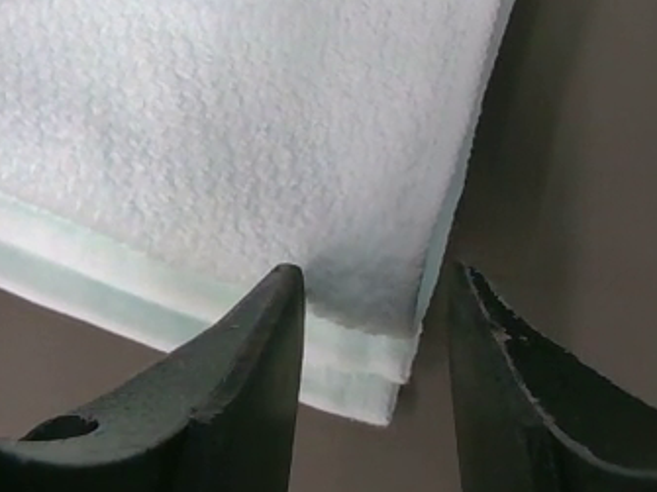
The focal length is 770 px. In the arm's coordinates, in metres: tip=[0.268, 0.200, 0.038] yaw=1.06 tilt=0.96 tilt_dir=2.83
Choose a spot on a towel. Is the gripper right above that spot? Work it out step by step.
Towel: pixel (140, 2)
Going straight down, the gripper lands at: (386, 278)
Gap right in the image ≈ -0.056 m
Gap up in the image ≈ 0.059 m
Image right, in the arm's axes = (cos(yaw), sin(yaw)) = (cos(1.06), sin(1.06)) = (0.489, 0.872)
Image up, in the arm's axes = (-sin(yaw), cos(yaw)) = (-0.872, 0.489)
Move = gap right × image right + gap up × image up = -0.056 × (0.489, 0.872) + 0.059 × (-0.872, 0.489) = (-0.079, -0.020) m
Target = tip + move = (0.268, 0.200) + (-0.079, -0.020) = (0.189, 0.180) m
Distance to move = √((-0.079)² + (-0.020)²) = 0.081 m
Lined up (within 0.02 m)? 0.081 ≥ 0.02, so no
